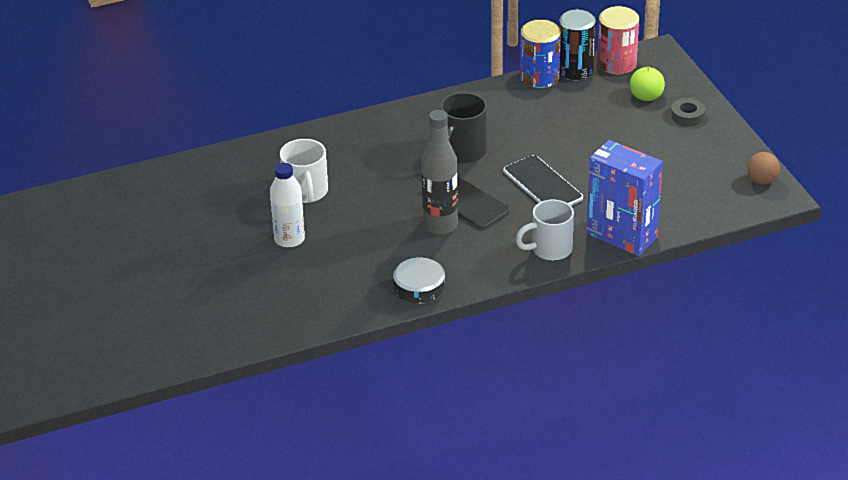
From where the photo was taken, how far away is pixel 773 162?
3.430m

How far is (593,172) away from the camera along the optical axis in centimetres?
327.7

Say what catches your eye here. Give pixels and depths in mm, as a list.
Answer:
- can [577, 45]: 3659 mm

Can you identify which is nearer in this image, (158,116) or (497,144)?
(497,144)

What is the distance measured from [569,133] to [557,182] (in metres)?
0.157

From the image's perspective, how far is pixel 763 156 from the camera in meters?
3.433

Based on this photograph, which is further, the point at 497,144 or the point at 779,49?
the point at 779,49

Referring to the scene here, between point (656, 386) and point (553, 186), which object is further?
point (656, 386)

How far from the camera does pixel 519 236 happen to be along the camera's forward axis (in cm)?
328.6

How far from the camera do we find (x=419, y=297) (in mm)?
3226

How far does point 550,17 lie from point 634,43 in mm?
1844

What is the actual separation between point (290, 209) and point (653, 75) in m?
0.763

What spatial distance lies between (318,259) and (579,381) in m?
1.220

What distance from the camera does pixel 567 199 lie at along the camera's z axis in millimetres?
3430

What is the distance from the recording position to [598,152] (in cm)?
327.4

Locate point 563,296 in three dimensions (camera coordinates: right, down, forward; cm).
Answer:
(32.6, 13.2, 461.7)

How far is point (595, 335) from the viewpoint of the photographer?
4.511 metres

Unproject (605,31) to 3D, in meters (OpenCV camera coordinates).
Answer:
(0.338, -0.388, 3.675)
